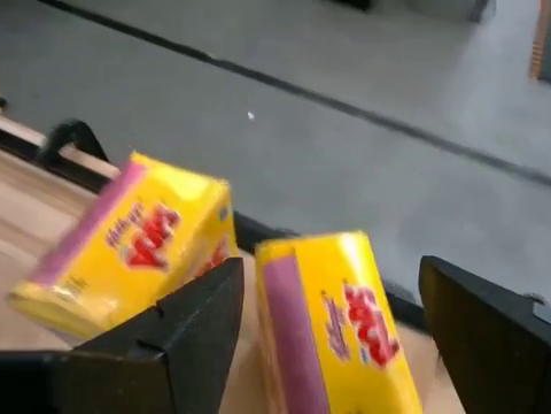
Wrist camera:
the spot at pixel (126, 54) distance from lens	1.99 m.
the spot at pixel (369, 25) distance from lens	2.27 m.
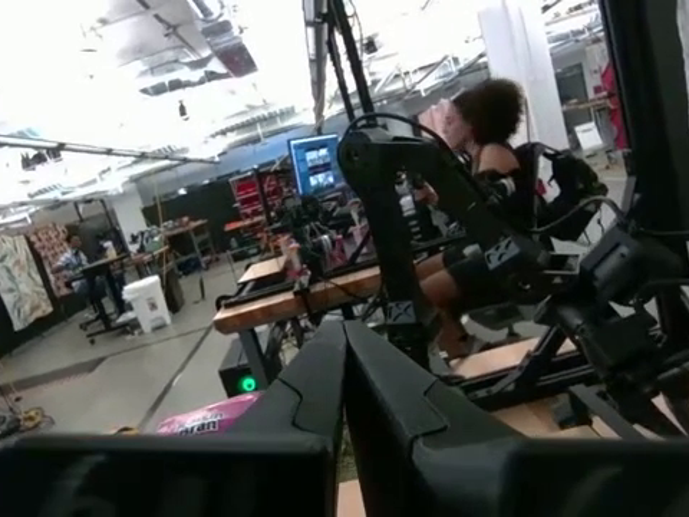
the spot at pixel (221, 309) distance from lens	1.75 m.
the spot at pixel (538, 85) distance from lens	4.68 m.
